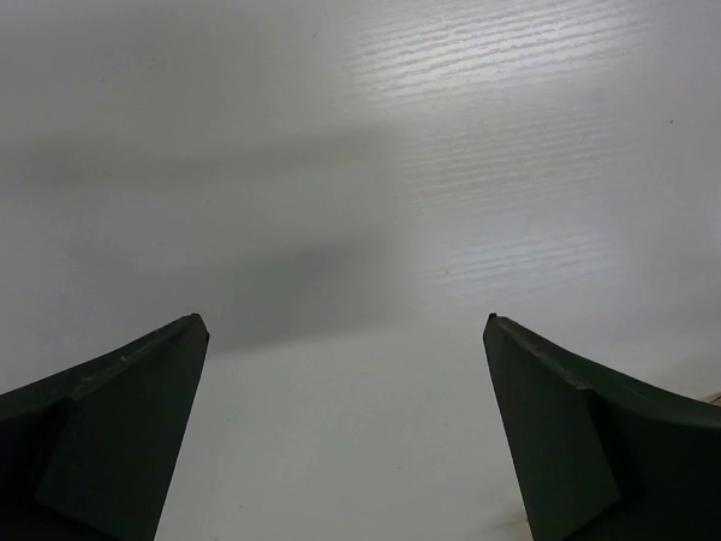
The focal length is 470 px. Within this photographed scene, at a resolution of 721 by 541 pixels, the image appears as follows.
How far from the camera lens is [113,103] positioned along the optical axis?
194 millimetres

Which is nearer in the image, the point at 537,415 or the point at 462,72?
the point at 537,415

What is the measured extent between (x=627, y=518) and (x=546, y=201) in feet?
0.592

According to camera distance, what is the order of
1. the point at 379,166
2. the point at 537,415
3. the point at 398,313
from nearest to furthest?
the point at 537,415 → the point at 379,166 → the point at 398,313

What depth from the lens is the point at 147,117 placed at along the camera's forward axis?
0.647 ft

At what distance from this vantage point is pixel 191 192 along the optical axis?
21.1cm

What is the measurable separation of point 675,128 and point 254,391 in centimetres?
25.0

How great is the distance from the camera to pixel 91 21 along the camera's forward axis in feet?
0.595

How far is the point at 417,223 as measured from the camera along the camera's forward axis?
0.227 meters

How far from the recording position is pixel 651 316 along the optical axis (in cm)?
26.3

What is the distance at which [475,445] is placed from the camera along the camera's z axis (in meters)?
0.289

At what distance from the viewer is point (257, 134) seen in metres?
0.204

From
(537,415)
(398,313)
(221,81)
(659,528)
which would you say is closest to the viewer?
(659,528)

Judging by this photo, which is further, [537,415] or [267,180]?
[267,180]

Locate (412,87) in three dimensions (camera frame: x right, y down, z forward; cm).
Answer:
(2.3, -7.9, 20.2)

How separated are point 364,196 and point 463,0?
0.091m

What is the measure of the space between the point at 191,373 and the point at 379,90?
137mm

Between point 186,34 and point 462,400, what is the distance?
0.757ft

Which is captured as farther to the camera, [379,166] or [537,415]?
[379,166]

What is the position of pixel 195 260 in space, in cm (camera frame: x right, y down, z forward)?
(-7.9, -0.5, 22.4)

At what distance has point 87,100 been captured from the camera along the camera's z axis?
19.2cm

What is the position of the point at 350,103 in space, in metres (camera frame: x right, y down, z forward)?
(-0.004, -0.072, 0.203)
